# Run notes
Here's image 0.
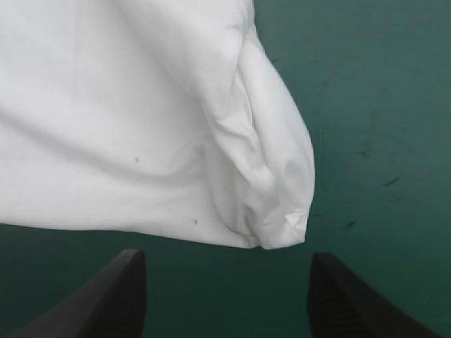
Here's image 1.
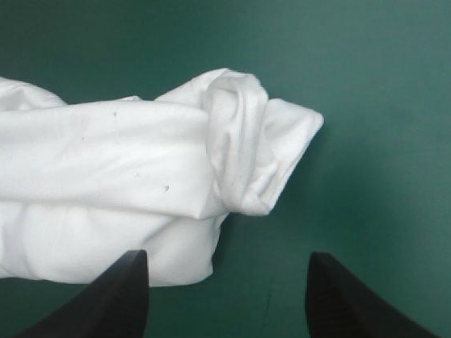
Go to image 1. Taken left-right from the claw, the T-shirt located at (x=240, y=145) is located 0.6 cm to the right.
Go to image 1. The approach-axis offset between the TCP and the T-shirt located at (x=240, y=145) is 5.4 cm.
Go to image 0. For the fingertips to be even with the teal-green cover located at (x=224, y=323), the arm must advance 9.1 cm.
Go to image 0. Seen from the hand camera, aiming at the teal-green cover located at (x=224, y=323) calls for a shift down.
